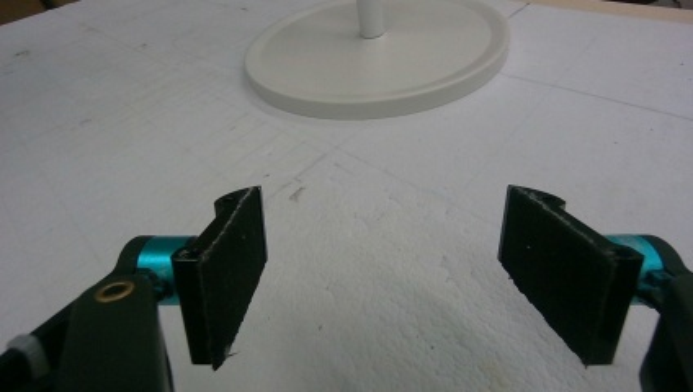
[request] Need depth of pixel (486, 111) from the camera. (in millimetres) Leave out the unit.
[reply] 208
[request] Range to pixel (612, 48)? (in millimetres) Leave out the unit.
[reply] 240
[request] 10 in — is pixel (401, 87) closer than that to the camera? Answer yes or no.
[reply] yes
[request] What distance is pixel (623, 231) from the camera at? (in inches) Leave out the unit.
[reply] 5.5
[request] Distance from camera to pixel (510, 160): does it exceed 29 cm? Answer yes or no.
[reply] no
